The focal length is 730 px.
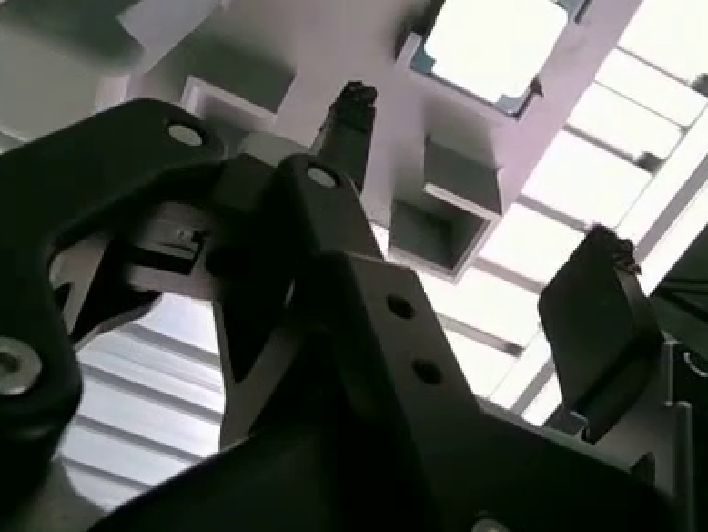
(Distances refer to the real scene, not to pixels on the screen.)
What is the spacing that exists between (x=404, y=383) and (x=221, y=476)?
0.02m

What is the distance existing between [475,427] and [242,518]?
2.5cm

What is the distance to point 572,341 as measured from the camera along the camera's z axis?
13.9 centimetres

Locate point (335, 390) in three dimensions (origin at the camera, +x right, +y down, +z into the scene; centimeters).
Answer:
(-0.2, 1.4, 8.4)

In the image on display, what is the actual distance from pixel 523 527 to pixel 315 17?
9.72 inches

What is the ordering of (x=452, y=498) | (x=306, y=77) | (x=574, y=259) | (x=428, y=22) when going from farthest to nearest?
(x=306, y=77) → (x=428, y=22) → (x=574, y=259) → (x=452, y=498)

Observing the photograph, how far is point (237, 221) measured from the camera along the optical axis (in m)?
0.11

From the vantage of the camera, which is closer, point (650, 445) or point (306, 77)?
point (650, 445)

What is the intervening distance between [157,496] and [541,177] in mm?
277

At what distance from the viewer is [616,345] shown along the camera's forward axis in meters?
0.13

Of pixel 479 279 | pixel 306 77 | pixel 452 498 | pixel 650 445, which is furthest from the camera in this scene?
pixel 479 279

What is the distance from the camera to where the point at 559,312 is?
0.482 ft

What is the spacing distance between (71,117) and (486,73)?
161mm

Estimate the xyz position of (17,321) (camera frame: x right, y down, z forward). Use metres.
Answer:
(-0.031, 0.005, 0.071)

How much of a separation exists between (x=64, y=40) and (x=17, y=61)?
0.037 feet

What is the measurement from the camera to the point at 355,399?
79mm

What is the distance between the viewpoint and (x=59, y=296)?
0.09m

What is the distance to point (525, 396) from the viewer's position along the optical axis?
0.39m

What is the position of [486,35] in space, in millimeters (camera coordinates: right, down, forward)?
(49, -85, 261)

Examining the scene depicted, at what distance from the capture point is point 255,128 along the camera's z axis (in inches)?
12.15

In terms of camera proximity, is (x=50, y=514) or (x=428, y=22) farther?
(x=428, y=22)

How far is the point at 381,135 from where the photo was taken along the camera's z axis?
1.002 feet

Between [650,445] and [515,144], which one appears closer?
[650,445]
